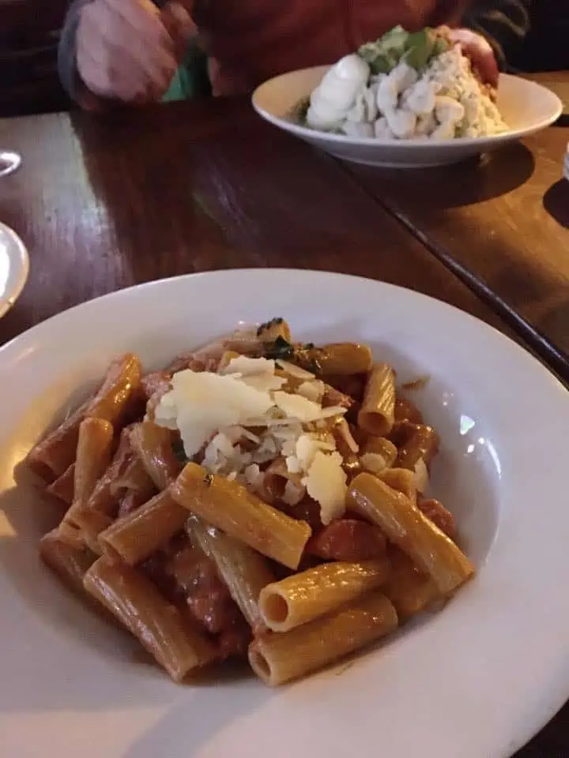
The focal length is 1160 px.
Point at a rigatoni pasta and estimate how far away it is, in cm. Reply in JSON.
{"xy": [251, 504], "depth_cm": 48.2}
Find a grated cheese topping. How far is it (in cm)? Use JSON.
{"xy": [258, 428], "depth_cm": 51.0}
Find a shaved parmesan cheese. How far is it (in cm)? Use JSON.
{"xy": [207, 405], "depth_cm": 50.1}
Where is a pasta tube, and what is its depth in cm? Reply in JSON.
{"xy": [322, 640], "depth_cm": 45.3}
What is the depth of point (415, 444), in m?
0.542
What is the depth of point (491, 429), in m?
0.524
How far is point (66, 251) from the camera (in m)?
0.703
